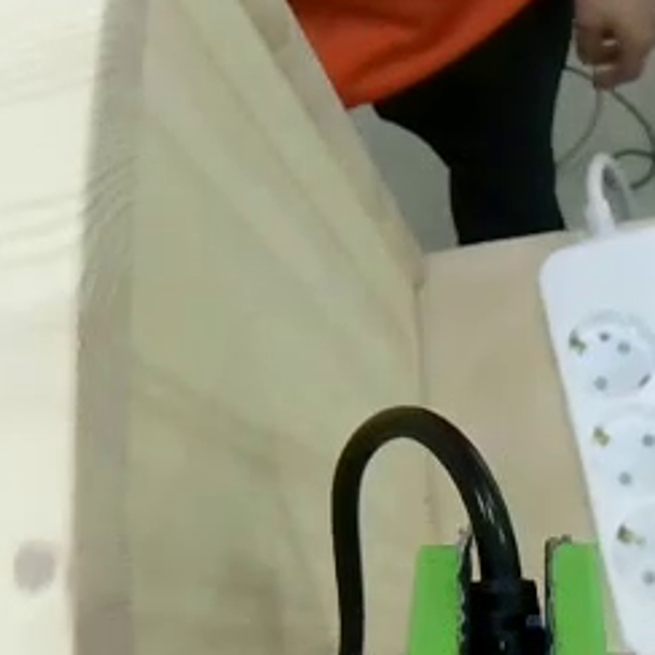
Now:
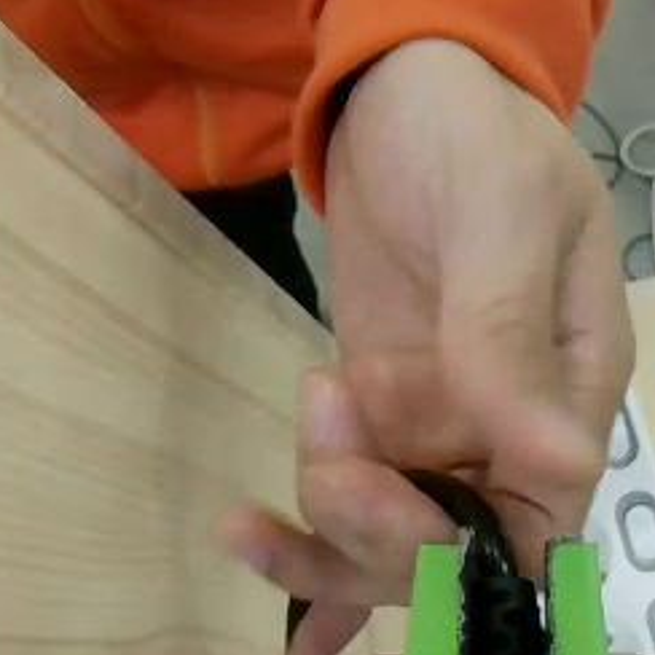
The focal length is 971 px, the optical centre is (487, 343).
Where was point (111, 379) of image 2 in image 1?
[259, 193]
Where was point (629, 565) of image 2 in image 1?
out of view
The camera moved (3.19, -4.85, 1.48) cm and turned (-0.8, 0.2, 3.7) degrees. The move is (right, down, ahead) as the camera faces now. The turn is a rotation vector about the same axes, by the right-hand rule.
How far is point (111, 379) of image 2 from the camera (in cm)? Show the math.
Match in image 1: (259, 193)
Lens distortion: too large to triangulate
Estimated depth ~ 23.5 cm
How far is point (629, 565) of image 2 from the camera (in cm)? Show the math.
Match in image 1: out of view, so can't triangulate
Estimated depth ~ 36.0 cm
